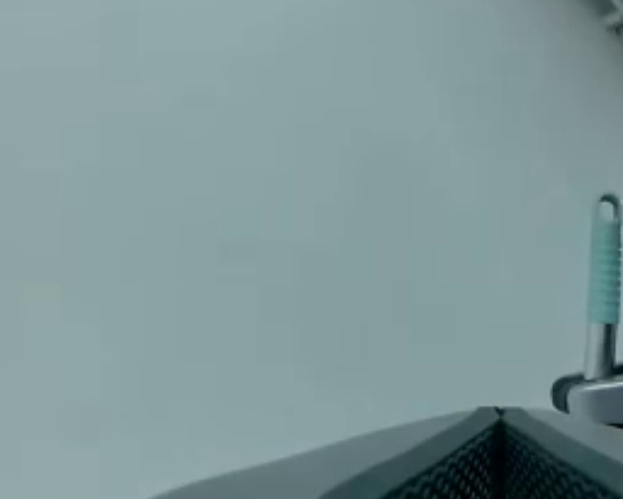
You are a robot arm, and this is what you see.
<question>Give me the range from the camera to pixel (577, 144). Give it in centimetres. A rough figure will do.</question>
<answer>About 94 cm</answer>
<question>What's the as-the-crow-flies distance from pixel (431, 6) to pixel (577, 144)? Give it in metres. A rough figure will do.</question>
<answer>About 0.66 m</answer>
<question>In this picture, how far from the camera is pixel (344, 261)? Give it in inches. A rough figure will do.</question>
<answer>About 28 in</answer>
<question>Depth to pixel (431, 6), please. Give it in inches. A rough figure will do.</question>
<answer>About 31 in</answer>
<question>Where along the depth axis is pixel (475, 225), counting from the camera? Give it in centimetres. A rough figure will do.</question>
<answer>About 79 cm</answer>
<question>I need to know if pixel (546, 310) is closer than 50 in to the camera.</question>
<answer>Yes</answer>
